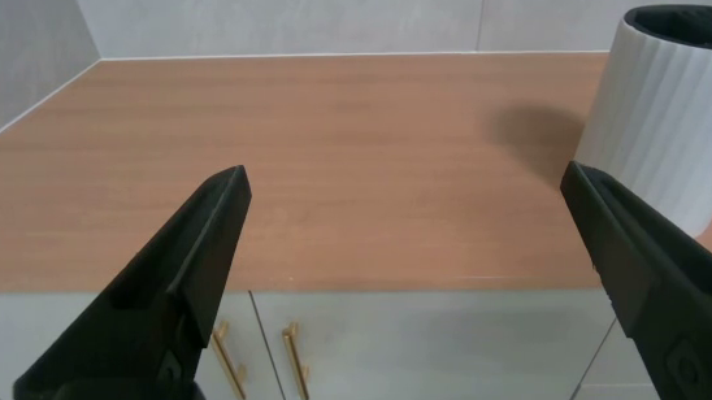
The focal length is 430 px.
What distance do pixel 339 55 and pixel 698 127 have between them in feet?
2.190

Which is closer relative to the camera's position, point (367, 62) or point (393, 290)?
point (393, 290)

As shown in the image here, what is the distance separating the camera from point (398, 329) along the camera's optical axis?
1.482 ft

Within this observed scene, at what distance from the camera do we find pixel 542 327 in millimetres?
445

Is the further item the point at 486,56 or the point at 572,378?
the point at 486,56

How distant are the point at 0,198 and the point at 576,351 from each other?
698 mm

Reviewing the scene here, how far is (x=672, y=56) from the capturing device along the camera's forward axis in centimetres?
32.0

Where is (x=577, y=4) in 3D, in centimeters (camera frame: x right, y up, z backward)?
(42.9, 38.0, -78.7)

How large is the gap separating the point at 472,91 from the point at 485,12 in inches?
8.33

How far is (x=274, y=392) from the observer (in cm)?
56.4

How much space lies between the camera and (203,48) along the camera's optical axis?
2.843 ft

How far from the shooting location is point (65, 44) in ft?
2.571

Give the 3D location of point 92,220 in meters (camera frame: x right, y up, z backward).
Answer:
(-0.287, -0.022, -0.467)

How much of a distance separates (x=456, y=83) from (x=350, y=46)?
9.81 inches

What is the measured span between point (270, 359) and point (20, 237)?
0.974 feet

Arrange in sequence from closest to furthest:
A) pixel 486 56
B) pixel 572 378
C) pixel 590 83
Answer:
pixel 572 378, pixel 590 83, pixel 486 56

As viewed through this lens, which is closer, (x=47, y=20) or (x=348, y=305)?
(x=348, y=305)

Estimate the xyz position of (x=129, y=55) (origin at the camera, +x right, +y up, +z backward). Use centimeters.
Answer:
(-46.8, 29.9, -87.9)

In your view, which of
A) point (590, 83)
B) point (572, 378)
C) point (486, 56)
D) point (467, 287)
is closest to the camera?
point (467, 287)

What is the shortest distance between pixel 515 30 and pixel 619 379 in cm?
64.5

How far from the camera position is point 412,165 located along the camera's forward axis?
0.529m

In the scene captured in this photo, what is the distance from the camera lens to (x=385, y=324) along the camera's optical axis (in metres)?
0.446

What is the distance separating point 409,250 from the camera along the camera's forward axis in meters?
0.409
